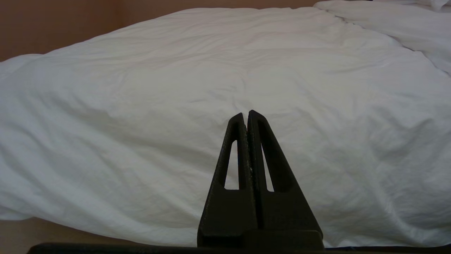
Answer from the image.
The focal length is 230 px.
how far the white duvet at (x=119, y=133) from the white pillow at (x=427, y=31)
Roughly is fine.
85 cm
